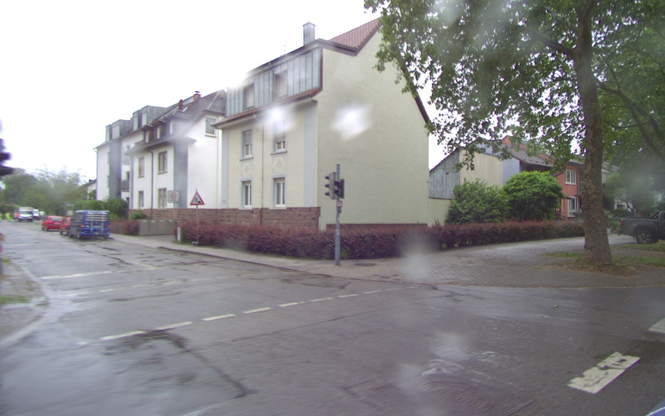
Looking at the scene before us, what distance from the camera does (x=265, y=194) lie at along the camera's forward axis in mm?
23553

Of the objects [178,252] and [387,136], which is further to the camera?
[387,136]

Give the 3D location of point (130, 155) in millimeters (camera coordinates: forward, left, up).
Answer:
(40016, 19724, 4900)

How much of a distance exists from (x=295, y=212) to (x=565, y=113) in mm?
14110

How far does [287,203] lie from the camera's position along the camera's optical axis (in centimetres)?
2210

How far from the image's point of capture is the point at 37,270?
485 inches

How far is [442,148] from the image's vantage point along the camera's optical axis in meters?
17.2

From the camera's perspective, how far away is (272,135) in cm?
2319

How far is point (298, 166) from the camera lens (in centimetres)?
2152

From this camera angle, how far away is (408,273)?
456 inches

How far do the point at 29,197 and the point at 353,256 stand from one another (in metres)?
83.7

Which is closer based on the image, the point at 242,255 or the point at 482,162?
the point at 242,255

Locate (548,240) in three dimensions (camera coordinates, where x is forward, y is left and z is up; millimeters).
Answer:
(21255, -11160, -1632)

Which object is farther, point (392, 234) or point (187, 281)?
point (392, 234)

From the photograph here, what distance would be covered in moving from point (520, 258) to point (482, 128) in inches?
224

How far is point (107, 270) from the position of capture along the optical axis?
12060mm

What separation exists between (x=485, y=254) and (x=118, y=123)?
156 feet

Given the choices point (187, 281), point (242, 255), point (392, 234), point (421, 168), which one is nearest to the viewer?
point (187, 281)

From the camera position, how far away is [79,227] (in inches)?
1087

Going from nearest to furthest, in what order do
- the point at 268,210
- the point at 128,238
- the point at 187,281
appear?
the point at 187,281
the point at 268,210
the point at 128,238

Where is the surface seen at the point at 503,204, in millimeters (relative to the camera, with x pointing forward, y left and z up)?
(28681, -11907, 209)

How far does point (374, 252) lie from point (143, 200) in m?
28.9

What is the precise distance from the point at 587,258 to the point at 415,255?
545 cm
